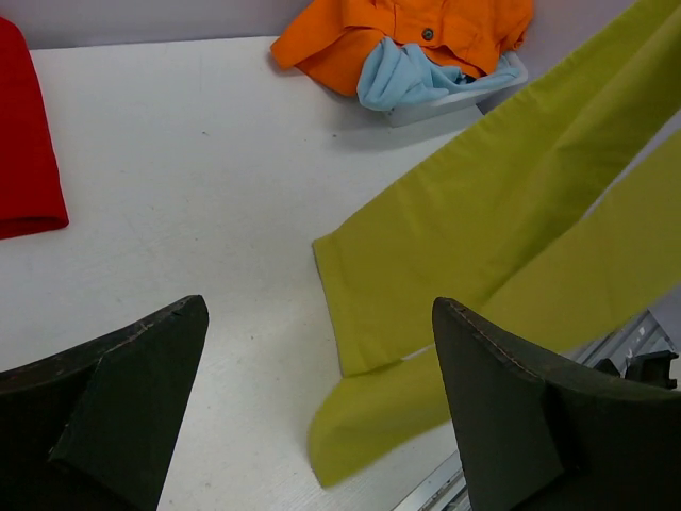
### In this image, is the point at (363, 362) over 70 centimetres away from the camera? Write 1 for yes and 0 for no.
0

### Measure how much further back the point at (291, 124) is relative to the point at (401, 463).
Approximately 16 centimetres

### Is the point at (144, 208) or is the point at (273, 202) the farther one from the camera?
The point at (273, 202)

